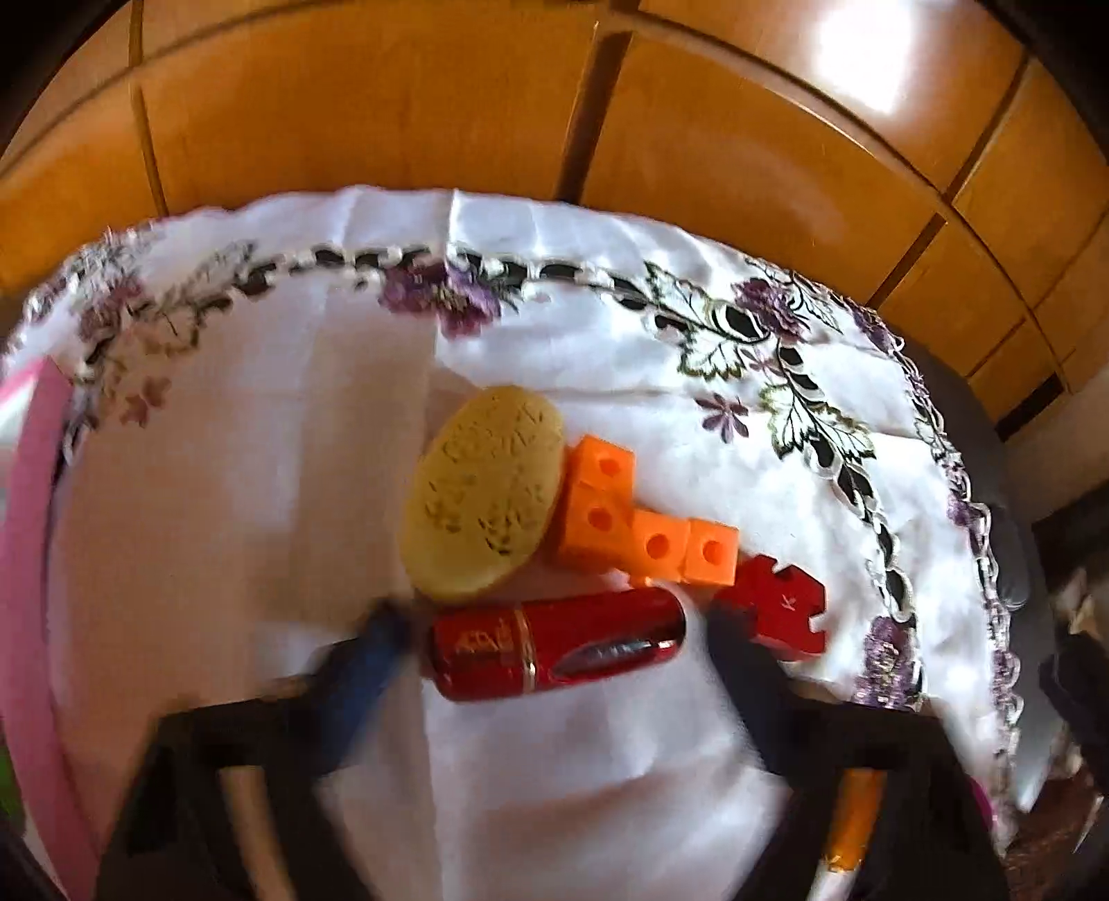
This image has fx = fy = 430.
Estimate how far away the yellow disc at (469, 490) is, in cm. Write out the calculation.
True span ~ 4.2 cm
Edge pixels: (415, 470), (549, 521)
Apparent span = sqrt((549 - 415)**2 + (521 - 470)**2) = 143 px
Distance = focal length * true span / apparent span = 430 * 4.2 / 143 = 12.6 cm
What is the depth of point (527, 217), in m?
0.233
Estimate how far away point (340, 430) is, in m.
0.139
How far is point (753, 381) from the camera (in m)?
0.203
